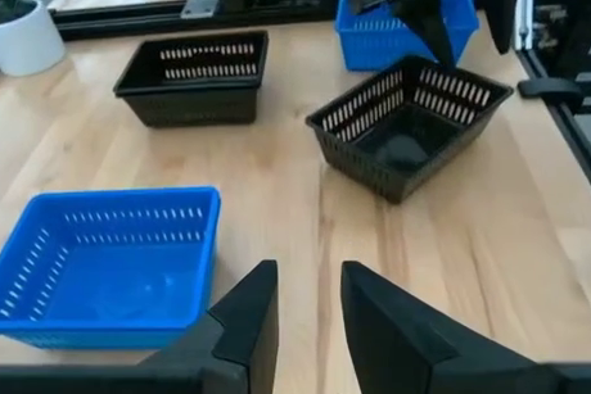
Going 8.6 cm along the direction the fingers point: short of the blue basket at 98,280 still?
yes
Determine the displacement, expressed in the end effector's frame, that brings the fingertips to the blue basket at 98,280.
154 mm left, 114 mm down, 205 mm forward
